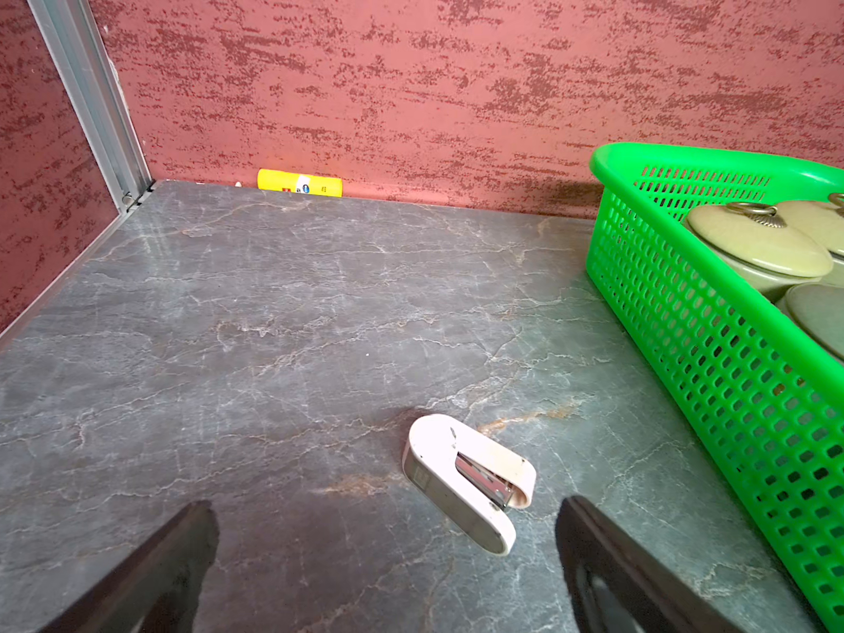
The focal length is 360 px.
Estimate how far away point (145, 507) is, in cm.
17.5
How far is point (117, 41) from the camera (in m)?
0.350
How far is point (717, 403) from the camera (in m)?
0.208
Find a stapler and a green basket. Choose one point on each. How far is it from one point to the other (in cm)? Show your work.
Stapler: at (469, 473), depth: about 18.0 cm
Green basket: at (796, 431), depth: about 16.5 cm
Offset in the image plane: about 15.1 cm
Depth offset = 18.0 - 16.5 = 1.5 cm
Total distance = sqrt(offset in the image plane^2 + depth offset^2) = sqrt(15.1^2 + 1.5^2) = 15.2 cm
